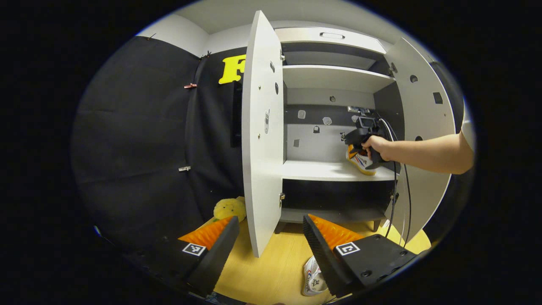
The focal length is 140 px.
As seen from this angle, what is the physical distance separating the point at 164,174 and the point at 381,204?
1.224 m

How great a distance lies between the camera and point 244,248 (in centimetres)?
40.4

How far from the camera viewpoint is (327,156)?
66.3 centimetres

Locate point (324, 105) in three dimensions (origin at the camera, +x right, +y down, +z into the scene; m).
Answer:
(0.282, -0.291, 0.626)

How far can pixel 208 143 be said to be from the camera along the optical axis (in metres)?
0.906

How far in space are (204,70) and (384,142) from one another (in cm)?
129.8

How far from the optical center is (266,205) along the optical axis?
0.301 metres

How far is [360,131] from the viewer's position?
0.328m

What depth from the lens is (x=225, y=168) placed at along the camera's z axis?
906 mm

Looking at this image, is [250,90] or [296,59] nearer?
[250,90]

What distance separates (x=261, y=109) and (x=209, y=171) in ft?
2.803

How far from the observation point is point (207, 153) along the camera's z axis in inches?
36.30

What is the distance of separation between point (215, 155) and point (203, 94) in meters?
0.551

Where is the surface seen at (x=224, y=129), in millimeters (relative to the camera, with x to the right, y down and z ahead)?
(-315, -195, 866)

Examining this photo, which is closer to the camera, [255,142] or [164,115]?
[255,142]

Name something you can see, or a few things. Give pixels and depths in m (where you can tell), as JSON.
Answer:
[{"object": "yellow plush toy", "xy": [229, 209], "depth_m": 0.583}, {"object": "trailing cable", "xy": [394, 189]}, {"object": "pale wood floor", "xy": [271, 271]}, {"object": "shoe cabinet", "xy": [334, 127], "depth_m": 0.630}]

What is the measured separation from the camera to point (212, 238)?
0.290ft

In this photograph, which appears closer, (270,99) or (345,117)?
(270,99)
